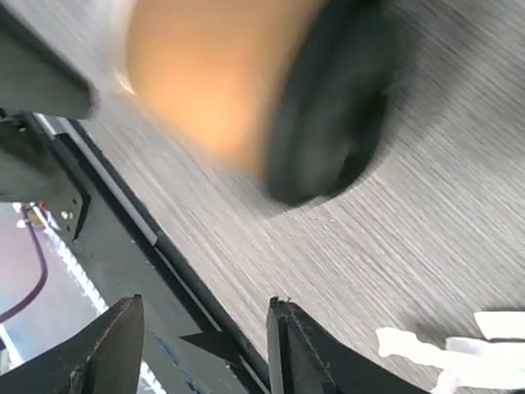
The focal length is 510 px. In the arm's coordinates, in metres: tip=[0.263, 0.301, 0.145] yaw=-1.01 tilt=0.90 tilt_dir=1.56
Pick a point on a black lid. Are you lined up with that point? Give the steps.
Black lid: pixel (325, 85)
Where the gripper would land if lowered vertically: (419, 204)
Error right in the image ≈ 0.000 m
Error up in the image ≈ 0.058 m
Image right, in the arm's axes = (cos(yaw), sin(yaw)) = (cos(-1.01), sin(-1.01)) = (0.532, -0.847)
Image up, in the arm's axes = (-sin(yaw), cos(yaw)) = (0.847, 0.532)
Move = error right × image right + error up × image up = 0.000 × (0.532, -0.847) + 0.058 × (0.847, 0.532) = (0.049, 0.031) m
Goal = tip + move = (0.263, 0.301) + (0.049, 0.031) = (0.312, 0.332) m
Length of the move = √(0.049² + 0.031²) = 0.058 m
Lined up (within 0.02 m)? 0.058 ≥ 0.02, so no
